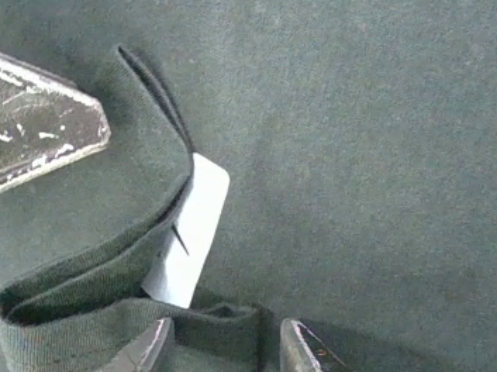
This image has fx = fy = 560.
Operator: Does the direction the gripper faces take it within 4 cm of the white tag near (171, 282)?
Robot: yes
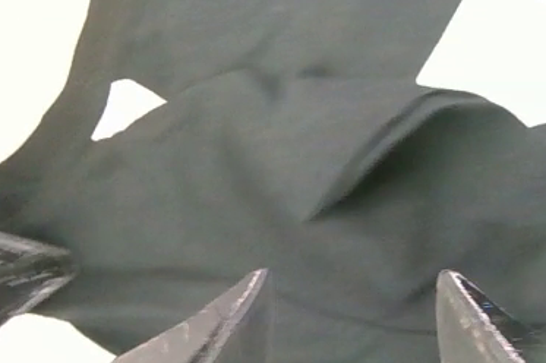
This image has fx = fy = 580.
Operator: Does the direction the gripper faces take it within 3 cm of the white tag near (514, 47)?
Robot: no
